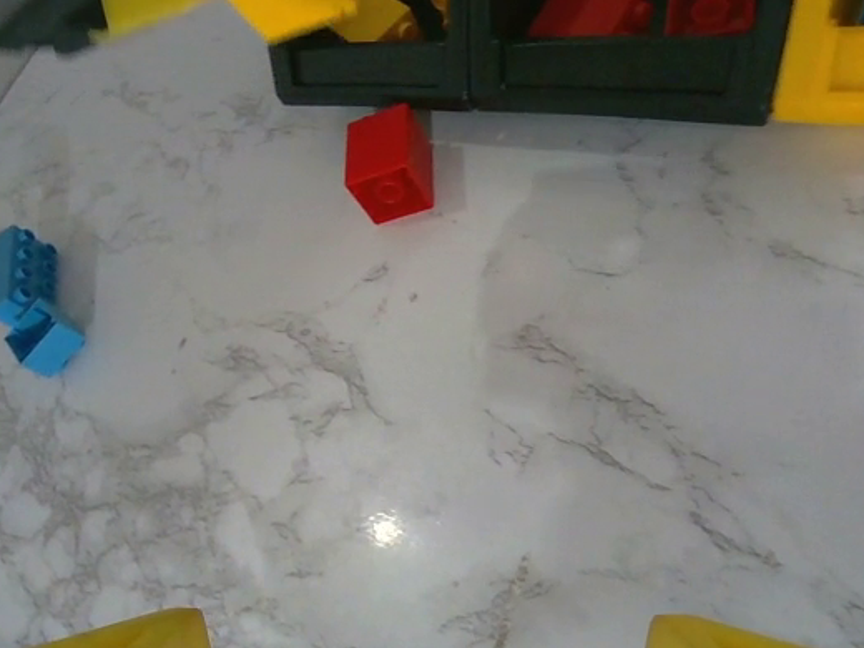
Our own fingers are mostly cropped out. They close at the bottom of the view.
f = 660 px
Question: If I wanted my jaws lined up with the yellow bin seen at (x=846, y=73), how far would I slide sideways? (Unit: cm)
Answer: Right: 13.4 centimetres.

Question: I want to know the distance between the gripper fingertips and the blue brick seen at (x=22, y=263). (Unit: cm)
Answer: 41.1 centimetres.

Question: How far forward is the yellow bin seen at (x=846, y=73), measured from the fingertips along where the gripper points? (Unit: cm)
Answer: 16.4 centimetres.

